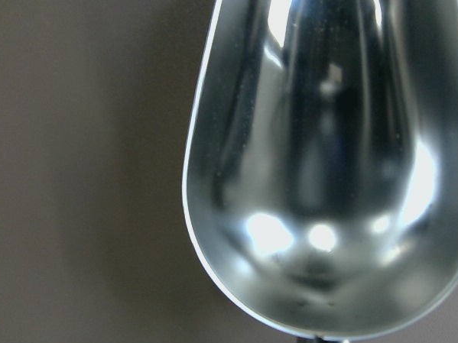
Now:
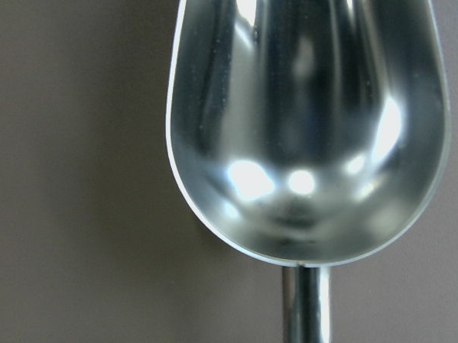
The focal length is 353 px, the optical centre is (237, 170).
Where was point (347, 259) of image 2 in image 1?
[371, 335]
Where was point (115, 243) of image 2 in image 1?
[123, 286]
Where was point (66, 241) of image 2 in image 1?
[72, 281]
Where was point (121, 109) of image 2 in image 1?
[139, 150]
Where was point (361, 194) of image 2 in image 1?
[386, 257]
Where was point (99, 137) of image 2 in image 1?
[113, 177]
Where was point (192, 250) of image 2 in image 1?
[202, 299]
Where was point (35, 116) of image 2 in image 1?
[51, 152]
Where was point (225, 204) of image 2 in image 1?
[239, 260]
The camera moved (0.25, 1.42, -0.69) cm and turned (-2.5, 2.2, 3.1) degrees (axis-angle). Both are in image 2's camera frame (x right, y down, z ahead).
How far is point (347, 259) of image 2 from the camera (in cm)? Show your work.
In image 1: (371, 335)
Lens distortion: small
Corrected for the turn = (371, 335) rotated by (2.5, -2.2, -3.1) degrees = (361, 308)
Disparity in y = 308 - 259 = 49 px
Pixels from centre = 308 - 170 = 138 px
Depth = (focal length × move down - pixels from centre × move ahead) / disparity = (353 × 1.42 - 138 × (-0.69)) / 49 = (501.26 - (-95.22)) / 49 = 596.48 / 49 = 12.2 cm
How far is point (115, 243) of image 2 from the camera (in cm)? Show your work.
In image 1: (123, 286)
Lens distortion: small
Corrected for the turn = (123, 286) rotated by (2.5, -2.2, -3.1) degrees = (116, 277)
Disparity in y = 277 - 243 = 34 px
Pixels from centre = 277 - 170 = 107 px
Depth = (focal length × move down - pixels from centre × move ahead) / disparity = (353 × 1.42 - 107 × (-0.69)) / 34 = (501.26 - (-73.83)) / 34 = 575.09 / 34 = 16.9 cm
